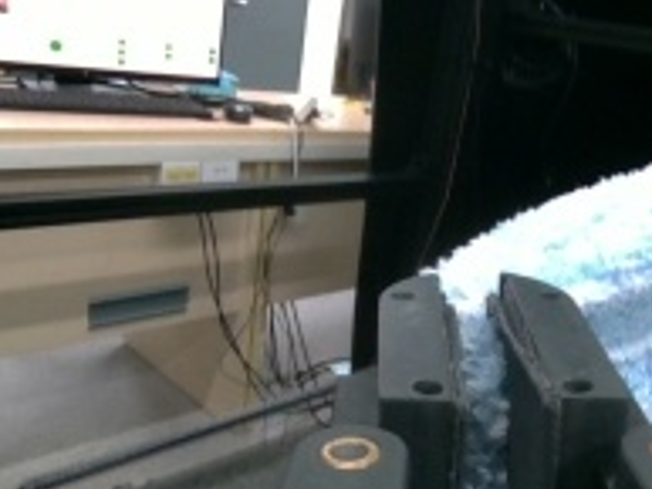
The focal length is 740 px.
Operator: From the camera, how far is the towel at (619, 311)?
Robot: 0.14 meters
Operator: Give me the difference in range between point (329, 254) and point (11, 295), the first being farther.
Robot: 0.44 meters
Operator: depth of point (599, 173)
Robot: 1.35 meters
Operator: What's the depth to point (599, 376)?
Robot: 0.08 meters
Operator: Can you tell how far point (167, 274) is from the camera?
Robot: 1.54 meters
